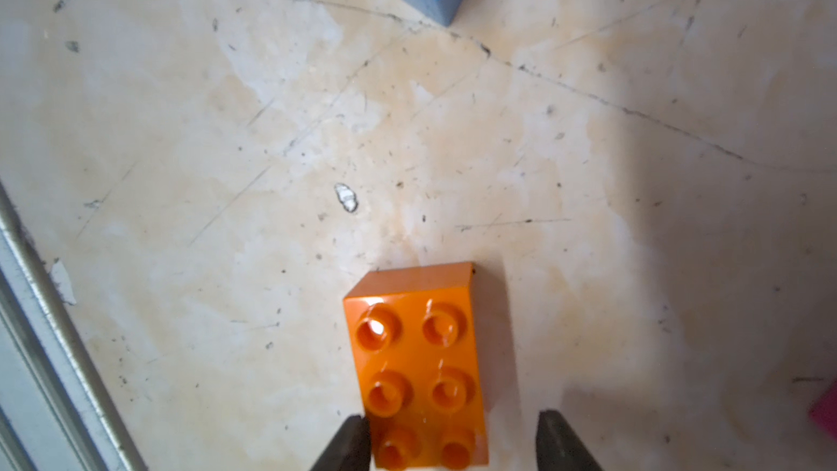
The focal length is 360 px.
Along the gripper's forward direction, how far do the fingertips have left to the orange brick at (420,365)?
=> 0.006 m
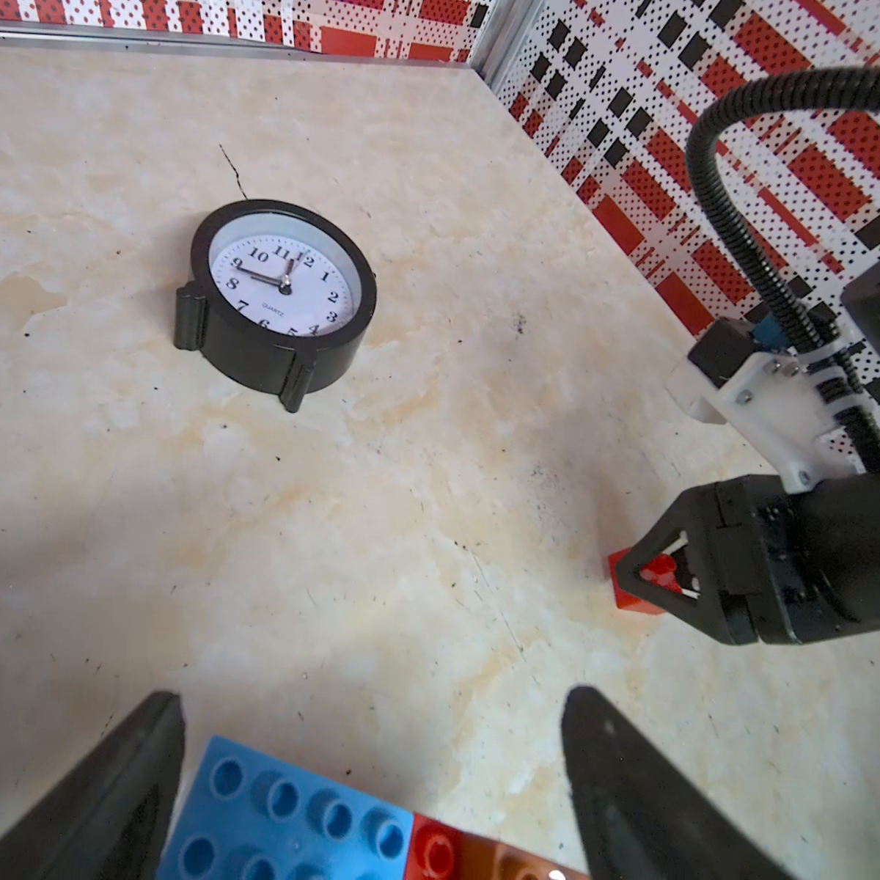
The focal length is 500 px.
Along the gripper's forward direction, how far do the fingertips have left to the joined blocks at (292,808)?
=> 0.014 m
